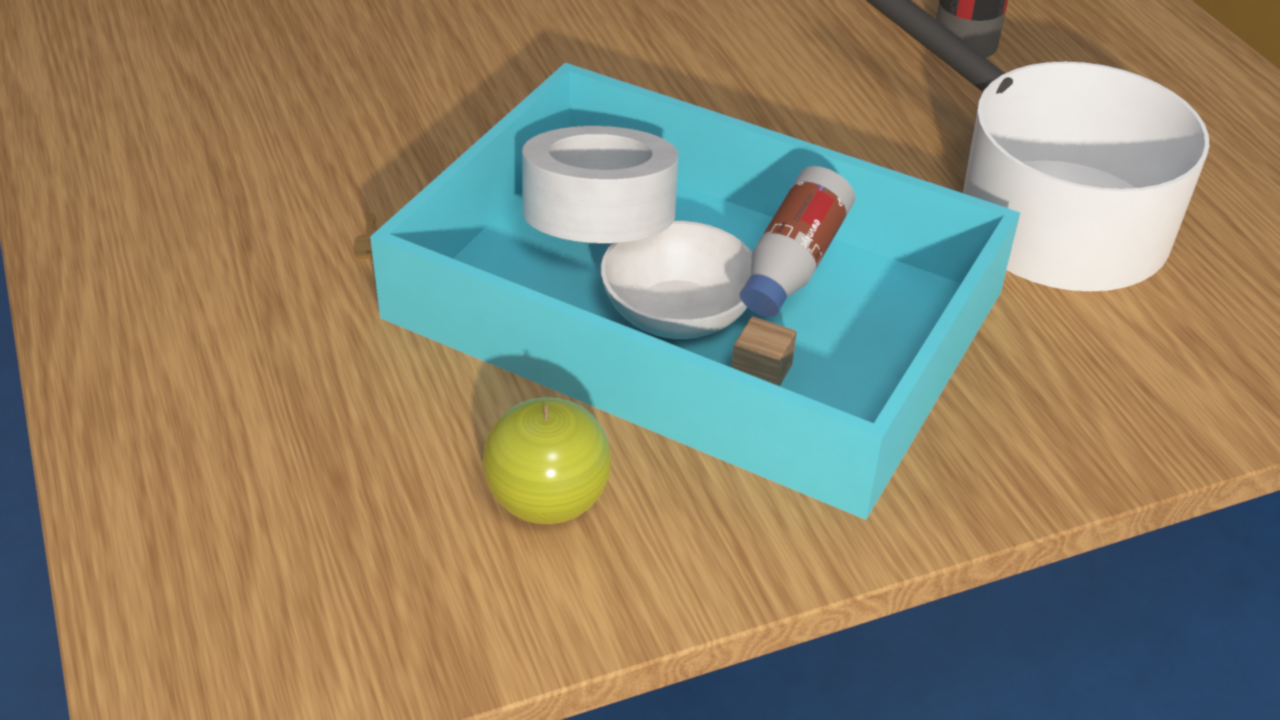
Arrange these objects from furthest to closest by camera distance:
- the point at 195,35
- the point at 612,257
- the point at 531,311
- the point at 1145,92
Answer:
the point at 195,35
the point at 1145,92
the point at 612,257
the point at 531,311

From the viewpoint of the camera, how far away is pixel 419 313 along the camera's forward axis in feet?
3.519

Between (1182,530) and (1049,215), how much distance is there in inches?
48.69

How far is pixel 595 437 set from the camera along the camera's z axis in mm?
931

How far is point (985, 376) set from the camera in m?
1.071

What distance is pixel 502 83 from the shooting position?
1.327 metres

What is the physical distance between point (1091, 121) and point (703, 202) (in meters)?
0.322

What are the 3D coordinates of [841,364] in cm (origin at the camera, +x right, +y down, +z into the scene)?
(14.2, 0.3, 107.2)

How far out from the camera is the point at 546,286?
1125 millimetres

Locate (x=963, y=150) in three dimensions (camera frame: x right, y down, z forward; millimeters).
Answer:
(271, -175, 1272)

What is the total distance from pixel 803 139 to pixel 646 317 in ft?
1.017

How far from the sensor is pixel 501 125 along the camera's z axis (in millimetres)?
1150

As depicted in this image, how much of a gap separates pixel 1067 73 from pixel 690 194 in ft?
1.027

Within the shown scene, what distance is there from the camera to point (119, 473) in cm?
98.2

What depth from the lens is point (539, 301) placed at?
39.48 inches

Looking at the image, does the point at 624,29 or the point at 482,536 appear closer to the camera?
the point at 482,536

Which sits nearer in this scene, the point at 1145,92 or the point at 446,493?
the point at 446,493
